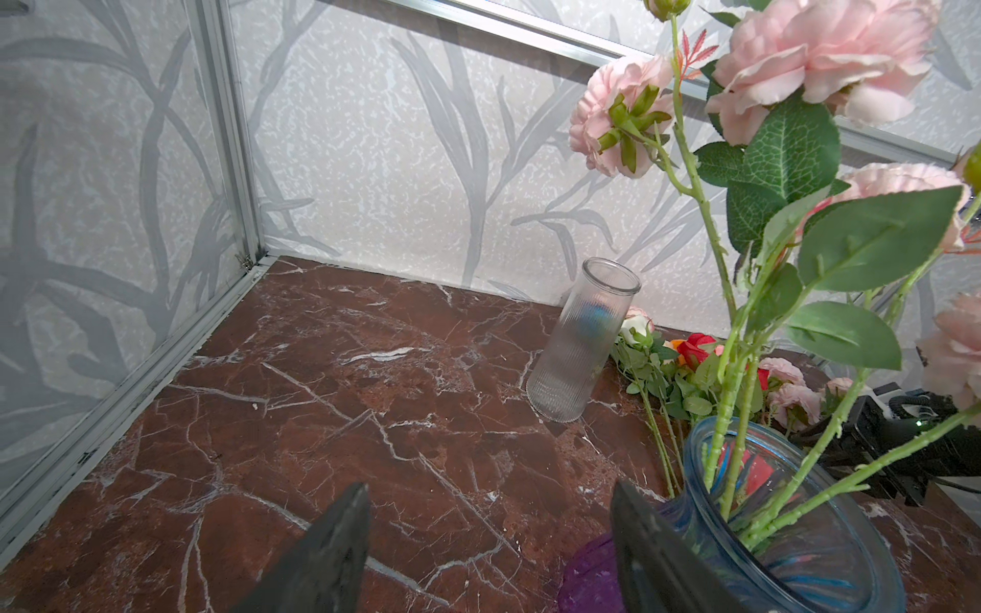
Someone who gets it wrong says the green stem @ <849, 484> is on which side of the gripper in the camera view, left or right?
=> left
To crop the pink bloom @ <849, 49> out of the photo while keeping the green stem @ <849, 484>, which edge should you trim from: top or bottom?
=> top
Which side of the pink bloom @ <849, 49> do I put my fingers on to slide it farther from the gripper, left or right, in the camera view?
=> left
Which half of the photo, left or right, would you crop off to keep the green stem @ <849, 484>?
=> left
